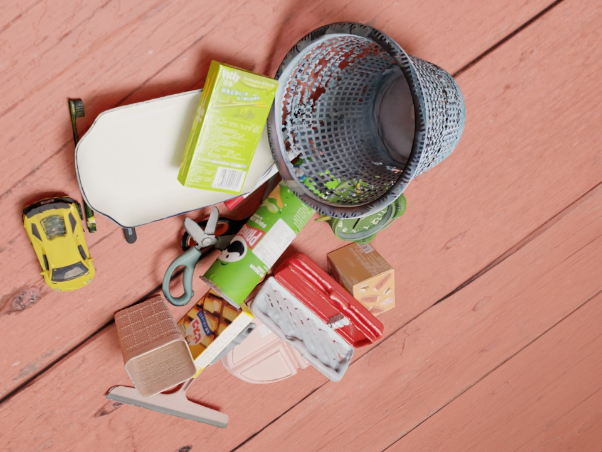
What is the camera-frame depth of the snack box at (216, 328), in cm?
90.2
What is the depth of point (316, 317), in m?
0.875
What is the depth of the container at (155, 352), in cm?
85.5
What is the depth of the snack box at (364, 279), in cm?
98.6
